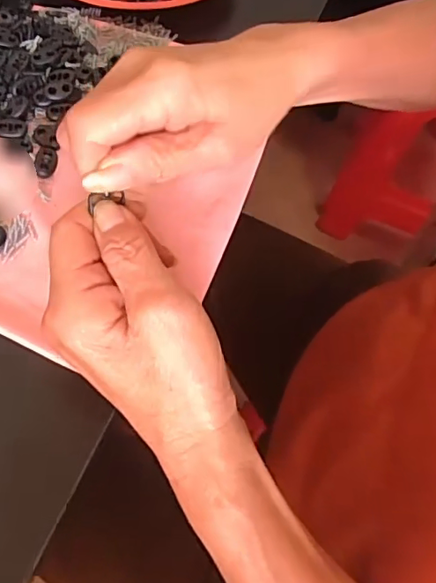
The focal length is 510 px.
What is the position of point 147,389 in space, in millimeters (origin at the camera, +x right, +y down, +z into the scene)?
(-30, 35, 220)

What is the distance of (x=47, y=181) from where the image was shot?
31.7 centimetres

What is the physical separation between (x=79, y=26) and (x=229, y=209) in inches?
8.40

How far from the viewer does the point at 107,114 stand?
0.20 m

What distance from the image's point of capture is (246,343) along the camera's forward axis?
587 millimetres

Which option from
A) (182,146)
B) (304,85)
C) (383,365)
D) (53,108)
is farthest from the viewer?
(383,365)

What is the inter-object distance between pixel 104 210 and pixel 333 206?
3.369 ft

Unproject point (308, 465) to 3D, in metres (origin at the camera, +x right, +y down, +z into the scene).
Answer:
(0.053, 0.100, 0.368)

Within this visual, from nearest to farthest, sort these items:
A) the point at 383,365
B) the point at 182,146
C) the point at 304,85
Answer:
the point at 182,146, the point at 304,85, the point at 383,365

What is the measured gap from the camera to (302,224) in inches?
50.09

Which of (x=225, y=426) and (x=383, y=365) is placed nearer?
(x=225, y=426)

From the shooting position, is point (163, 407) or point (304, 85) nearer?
point (163, 407)

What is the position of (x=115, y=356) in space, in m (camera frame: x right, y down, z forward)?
(-0.042, 0.023, 0.214)

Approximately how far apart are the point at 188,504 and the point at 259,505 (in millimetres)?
28

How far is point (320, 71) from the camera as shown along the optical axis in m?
0.25

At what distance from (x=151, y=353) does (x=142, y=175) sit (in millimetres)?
75

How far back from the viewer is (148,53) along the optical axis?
0.21m

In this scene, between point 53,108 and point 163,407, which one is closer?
point 163,407

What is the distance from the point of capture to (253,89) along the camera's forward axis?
22.3 centimetres

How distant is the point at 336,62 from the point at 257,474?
196mm

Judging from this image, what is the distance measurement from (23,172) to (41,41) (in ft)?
0.39

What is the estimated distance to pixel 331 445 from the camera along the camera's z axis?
364 millimetres

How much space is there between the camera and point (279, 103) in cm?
23.8
